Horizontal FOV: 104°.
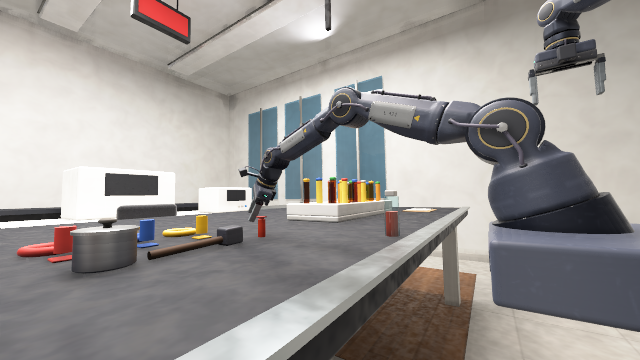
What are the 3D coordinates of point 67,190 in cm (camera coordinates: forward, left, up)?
(270.9, 273.0, -11.4)

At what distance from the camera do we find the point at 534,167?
1.257 feet

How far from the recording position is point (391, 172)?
4566 mm

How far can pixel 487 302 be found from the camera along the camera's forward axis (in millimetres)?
2309

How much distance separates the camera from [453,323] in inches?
76.13

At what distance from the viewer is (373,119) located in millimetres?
576

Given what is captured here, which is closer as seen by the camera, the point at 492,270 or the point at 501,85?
the point at 492,270

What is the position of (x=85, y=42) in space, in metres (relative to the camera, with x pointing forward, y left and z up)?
(4.729, 4.426, 2.595)

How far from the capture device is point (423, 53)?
4.344 metres

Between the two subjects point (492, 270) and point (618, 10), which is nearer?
point (492, 270)

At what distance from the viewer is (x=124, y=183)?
2.823 m

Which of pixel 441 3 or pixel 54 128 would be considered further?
pixel 54 128

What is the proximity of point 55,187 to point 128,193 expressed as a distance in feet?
9.114

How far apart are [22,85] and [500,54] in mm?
7514

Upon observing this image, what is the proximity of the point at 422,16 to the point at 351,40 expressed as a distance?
127.4 centimetres

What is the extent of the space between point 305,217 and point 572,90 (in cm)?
412.9

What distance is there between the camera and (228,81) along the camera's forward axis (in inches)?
253.03

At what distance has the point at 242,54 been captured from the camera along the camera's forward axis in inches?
205.68

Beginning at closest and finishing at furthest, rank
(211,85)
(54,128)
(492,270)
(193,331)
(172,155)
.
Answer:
(193,331)
(492,270)
(54,128)
(172,155)
(211,85)

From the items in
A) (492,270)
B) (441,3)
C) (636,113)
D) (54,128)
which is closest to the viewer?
(492,270)

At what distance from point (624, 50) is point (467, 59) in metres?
1.679

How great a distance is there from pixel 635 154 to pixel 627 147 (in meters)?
0.107

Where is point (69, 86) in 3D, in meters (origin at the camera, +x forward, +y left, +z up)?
(4.515, 4.514, 1.685)
